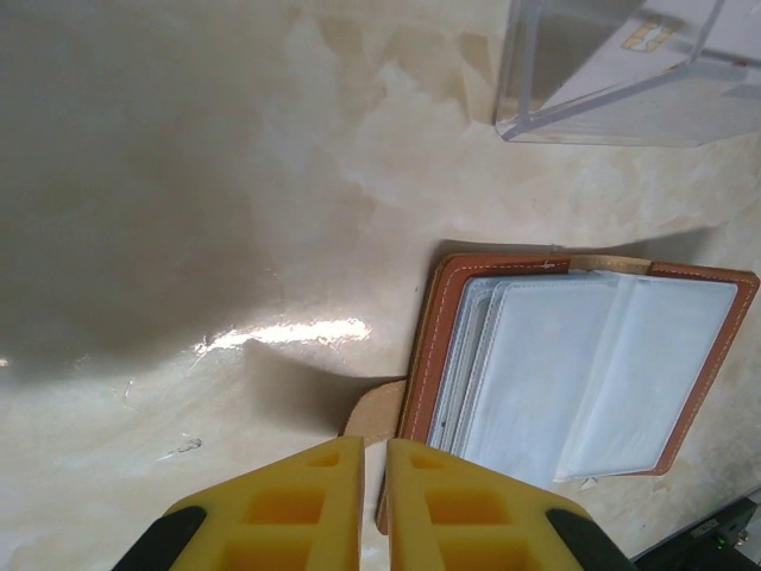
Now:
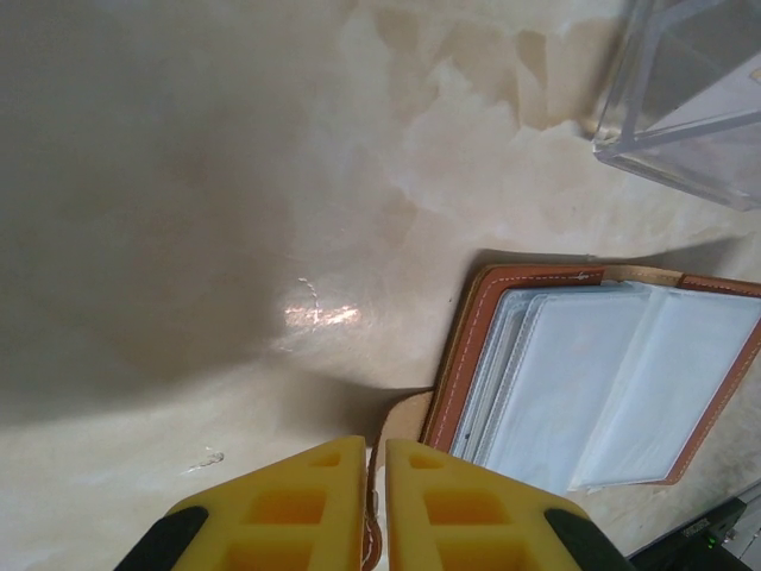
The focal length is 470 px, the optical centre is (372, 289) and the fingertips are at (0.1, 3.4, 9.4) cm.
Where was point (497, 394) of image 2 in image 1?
[469, 381]
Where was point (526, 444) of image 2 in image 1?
[504, 432]
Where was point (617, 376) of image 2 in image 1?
[594, 363]
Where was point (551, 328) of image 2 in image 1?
[518, 315]
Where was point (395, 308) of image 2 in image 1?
[360, 297]
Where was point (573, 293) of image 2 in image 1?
[538, 280]
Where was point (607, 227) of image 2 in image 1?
[570, 218]
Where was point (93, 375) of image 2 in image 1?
[70, 360]
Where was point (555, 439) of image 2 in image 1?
[535, 427]
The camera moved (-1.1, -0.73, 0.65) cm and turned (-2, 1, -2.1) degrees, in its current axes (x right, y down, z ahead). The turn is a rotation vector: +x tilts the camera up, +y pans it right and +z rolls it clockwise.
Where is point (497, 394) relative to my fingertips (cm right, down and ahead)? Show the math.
Match in image 1: (469, 381)
Lens distortion: small
Corrected for the turn = (469, 381) rotated by (2, -1, 2.1) degrees = (457, 367)
Disparity in x = 457 − 497 = -40 px
Pixels from centre = 457 − 372 = 85 px
Depth = (focal length × move right − pixels from centre × move ahead) ÷ disparity = (470 × (-1.1) − 85 × 0.65) ÷ (-40) = (-517 − 55.25) ÷ (-40) = -572.25 ÷ (-40) = 14.3 cm
Right of the camera = (x − centre x) × depth ÷ focal length = (497 − 372) × 14.3 ÷ 470 = 3.8 cm
Down from the camera = (y − centre y) × depth ÷ focal length = (394 − 289) × 14.3 ÷ 470 = 3.2 cm
From the fingertips = (right, down, depth) − fingertips = (3.8, 3.2, 14.3) − (0.1, 3.4, 9.4) = (3.7, -0.2, 4.9) cm
If I closed now, would that point be between the fingertips? no
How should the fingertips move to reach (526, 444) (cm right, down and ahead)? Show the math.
Match in image 1: (504, 432)
Lens distortion: small
Corrected for the turn = (504, 432) rotated by (2, -1, 2.1) degrees = (489, 418)
Disparity in x = 489 − 526 = -37 px
Pixels from centre = 489 − 372 = 117 px
Depth = (focal length × move right − pixels from centre × move ahead) ÷ disparity = (470 × (-1.1) − 117 × 0.65) ÷ (-37) = (-517 − 76.05) ÷ (-37) = -593.05 ÷ (-37) = 16.0 cm
Right of the camera = (x − centre x) × depth ÷ focal length = (526 − 372) × 16.0 ÷ 470 = 5.2 cm
Down from the camera = (y − centre y) × depth ÷ focal length = (444 − 289) × 16.0 ÷ 470 = 5.3 cm
From the fingertips = (right, down, depth) − fingertips = (5.2, 5.3, 16.0) − (0.1, 3.4, 9.4) = (5.1, 1.9, 6.6) cm
If I closed now, would that point be between the fingertips? no
